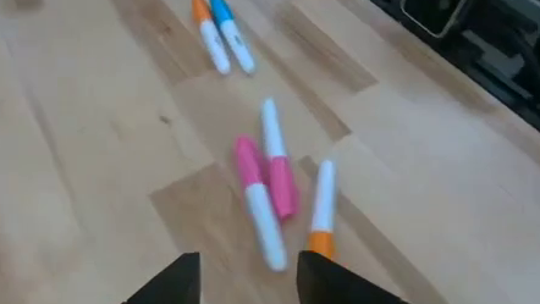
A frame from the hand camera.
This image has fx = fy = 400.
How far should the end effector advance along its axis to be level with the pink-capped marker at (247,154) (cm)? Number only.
14.0
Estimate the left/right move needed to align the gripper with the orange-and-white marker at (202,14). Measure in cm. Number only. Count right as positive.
-2.2
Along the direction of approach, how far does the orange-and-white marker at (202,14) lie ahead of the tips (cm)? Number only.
25.0
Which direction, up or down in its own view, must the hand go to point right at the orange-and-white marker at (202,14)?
up
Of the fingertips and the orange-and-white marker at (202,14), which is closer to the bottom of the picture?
the fingertips
